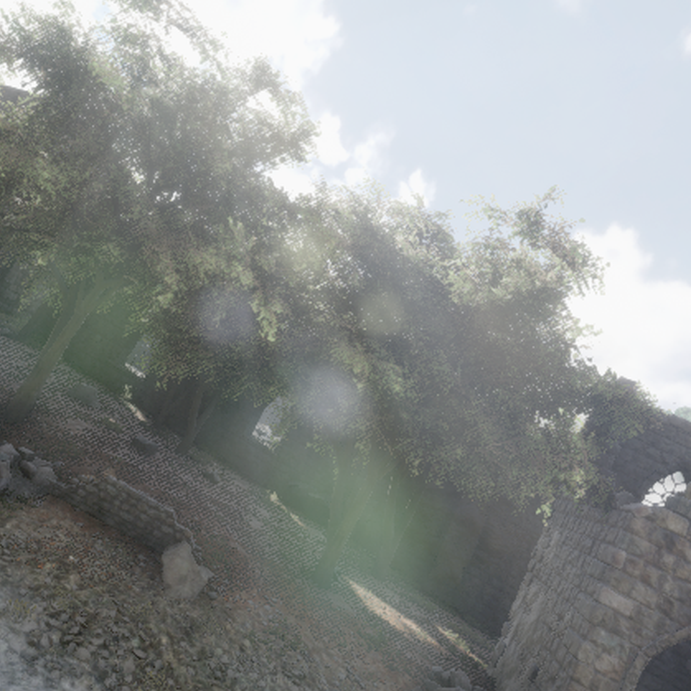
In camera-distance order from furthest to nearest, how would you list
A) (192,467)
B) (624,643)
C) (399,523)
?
(399,523), (192,467), (624,643)

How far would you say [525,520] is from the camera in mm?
25836

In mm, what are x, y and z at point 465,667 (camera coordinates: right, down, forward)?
(3364, 9136, 15942)

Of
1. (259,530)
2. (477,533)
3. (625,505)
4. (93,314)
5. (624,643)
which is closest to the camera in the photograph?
(624,643)

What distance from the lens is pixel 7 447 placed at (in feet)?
39.6

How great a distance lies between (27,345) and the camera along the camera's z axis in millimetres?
24878

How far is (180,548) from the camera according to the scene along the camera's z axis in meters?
11.9

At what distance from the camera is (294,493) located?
87.1 feet

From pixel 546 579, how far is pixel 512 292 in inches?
336

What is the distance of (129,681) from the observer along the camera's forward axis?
28.5ft

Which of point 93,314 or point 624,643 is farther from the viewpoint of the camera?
point 93,314

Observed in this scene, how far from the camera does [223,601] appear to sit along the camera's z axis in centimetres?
1191

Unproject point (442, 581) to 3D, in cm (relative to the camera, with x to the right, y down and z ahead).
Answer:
(432, 1066, 2512)

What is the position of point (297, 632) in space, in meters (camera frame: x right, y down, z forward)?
(-1.13, 6.41, 12.24)

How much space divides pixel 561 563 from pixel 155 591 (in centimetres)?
1076

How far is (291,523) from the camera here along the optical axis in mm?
21480

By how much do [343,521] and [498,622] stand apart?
13791mm

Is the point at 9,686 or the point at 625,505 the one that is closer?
the point at 9,686

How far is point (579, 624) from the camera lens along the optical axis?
496 inches

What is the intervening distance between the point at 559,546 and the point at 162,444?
48.1 feet

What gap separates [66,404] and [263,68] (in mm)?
12776

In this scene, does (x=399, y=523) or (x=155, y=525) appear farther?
(x=399, y=523)

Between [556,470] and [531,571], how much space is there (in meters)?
6.27
